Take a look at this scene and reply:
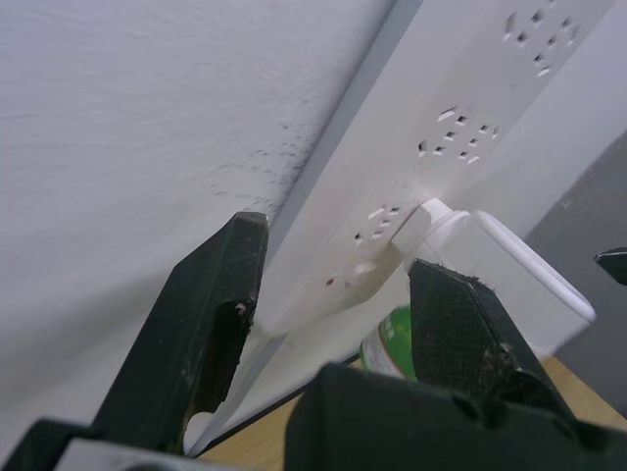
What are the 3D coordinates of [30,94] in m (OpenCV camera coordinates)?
(-0.056, -0.028, 0.075)

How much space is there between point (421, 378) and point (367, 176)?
0.08 metres

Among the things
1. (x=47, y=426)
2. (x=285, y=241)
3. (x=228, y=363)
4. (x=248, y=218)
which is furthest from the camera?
(x=285, y=241)

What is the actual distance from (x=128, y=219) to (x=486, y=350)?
9.9 centimetres

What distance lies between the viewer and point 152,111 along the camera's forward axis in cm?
9.3

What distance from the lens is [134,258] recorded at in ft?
0.41

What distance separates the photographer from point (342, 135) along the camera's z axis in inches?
5.16

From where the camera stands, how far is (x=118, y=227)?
0.11 m

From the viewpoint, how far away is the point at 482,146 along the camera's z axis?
0.582ft

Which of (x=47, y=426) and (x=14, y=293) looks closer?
(x=47, y=426)

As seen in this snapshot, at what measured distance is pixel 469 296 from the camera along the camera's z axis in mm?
82

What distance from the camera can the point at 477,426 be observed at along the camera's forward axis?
53 mm

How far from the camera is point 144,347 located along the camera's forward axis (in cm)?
6.2

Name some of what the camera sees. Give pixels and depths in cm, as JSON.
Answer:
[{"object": "power strip", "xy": [441, 127], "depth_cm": 15.0}]

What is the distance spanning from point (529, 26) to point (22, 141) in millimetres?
160

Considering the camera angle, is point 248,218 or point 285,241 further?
point 285,241

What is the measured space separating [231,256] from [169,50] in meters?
0.05

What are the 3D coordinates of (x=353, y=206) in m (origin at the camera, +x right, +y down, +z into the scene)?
(0.016, -0.011, 0.155)
